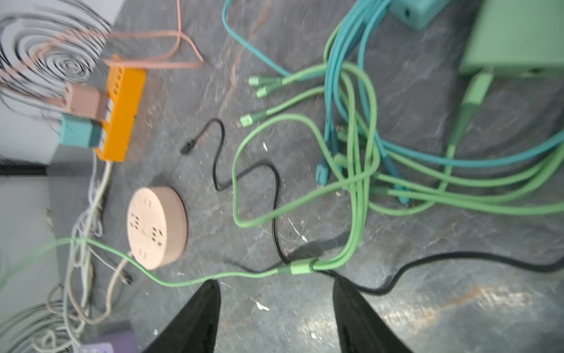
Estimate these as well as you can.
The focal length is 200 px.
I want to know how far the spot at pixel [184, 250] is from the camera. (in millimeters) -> Approximately 264 mm.
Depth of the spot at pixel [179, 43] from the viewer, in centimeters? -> Depth: 27 cm.
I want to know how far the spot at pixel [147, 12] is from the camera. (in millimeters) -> Somewhere near 315 mm.
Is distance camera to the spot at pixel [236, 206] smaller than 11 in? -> yes
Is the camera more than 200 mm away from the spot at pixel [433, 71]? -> no
